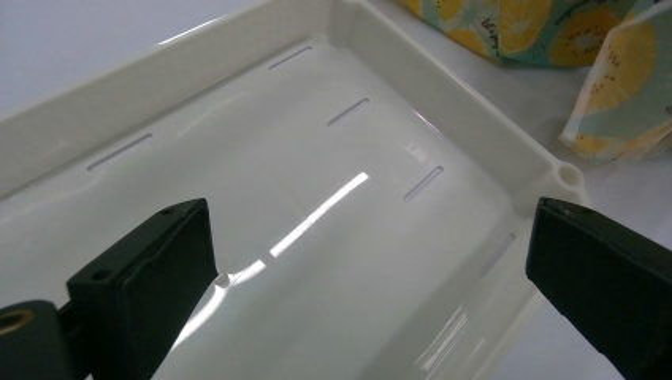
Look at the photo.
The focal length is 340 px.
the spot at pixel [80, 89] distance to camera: 6.1 in
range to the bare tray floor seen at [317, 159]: 7.8 in
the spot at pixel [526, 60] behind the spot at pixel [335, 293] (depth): 3.0 in
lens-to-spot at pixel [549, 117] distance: 9.4 in
